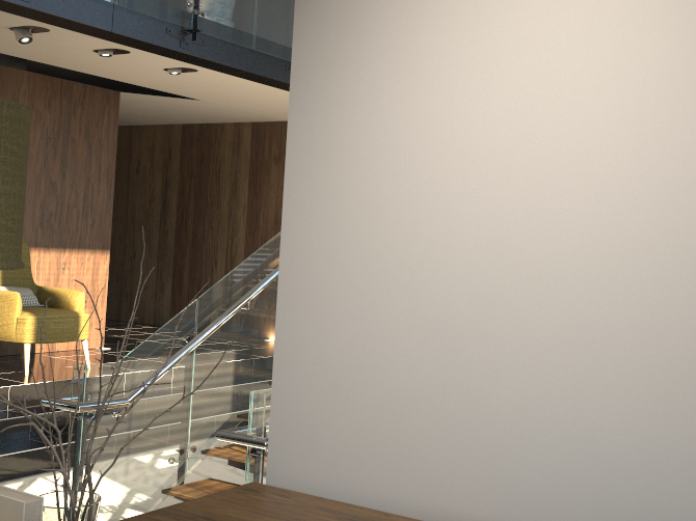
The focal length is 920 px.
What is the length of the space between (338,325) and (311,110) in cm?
39

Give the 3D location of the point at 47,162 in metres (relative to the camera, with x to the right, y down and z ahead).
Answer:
(-2.91, -0.96, 9.17)

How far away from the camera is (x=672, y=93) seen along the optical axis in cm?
129

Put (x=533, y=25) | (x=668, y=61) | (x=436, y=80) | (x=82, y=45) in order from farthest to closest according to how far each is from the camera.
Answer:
(x=82, y=45)
(x=436, y=80)
(x=533, y=25)
(x=668, y=61)

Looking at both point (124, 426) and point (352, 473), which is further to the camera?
point (124, 426)

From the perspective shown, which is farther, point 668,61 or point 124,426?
point 124,426

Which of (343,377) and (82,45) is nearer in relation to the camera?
(343,377)

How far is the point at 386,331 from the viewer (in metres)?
1.56

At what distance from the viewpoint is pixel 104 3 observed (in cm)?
675

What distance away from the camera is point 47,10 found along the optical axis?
6368 millimetres

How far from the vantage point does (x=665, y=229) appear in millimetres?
1293

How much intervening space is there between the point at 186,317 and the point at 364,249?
12.6 ft

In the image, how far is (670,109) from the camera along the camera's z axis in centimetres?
129

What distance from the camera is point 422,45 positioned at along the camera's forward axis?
1.53 m

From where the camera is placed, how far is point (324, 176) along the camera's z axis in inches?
64.6

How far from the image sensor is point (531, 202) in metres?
1.41

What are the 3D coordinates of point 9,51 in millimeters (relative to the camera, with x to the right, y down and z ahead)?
(-2851, -1775, 7969)

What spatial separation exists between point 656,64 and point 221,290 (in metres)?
4.41

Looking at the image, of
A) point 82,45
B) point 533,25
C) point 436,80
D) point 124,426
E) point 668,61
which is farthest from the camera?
point 82,45

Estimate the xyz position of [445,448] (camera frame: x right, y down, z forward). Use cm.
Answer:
(16, 30, 149)

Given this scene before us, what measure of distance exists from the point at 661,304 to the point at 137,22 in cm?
635

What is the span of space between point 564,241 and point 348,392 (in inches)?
18.5

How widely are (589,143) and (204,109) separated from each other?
977cm
